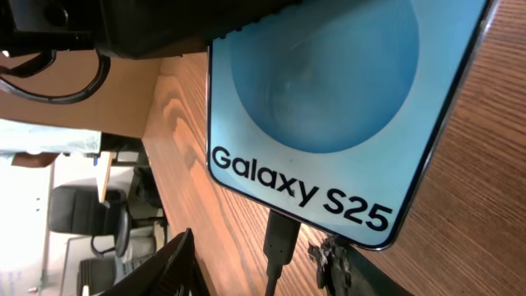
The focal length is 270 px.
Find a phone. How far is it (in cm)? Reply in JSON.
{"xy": [337, 76], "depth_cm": 7.0}
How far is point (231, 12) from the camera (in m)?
0.065
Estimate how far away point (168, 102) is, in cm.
58.8
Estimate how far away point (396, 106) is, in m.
0.064
